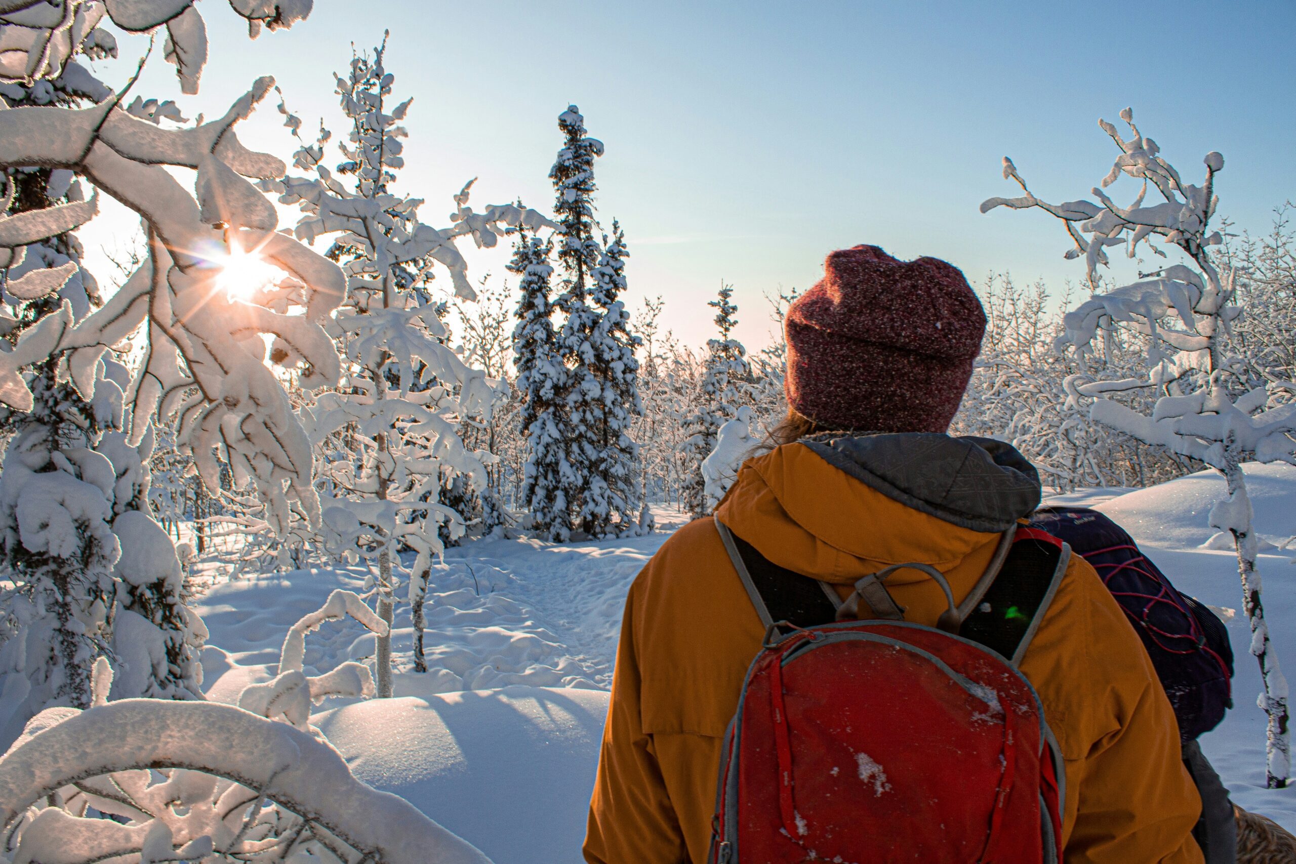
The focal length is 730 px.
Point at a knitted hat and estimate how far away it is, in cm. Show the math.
Location: (883, 342)
Endpoints: (784, 383), (979, 303)
Size in pixels = √((979 − 784)² + (383 − 303)²) = 211 px
True size ≈ 24.8 cm
Distance from the camera = focal length × true size ÷ size in pixels = 730 × 24.8 ÷ 211 = 85.8 cm
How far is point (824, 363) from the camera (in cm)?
88.4
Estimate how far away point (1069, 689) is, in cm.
72.3
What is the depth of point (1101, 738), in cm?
72.9
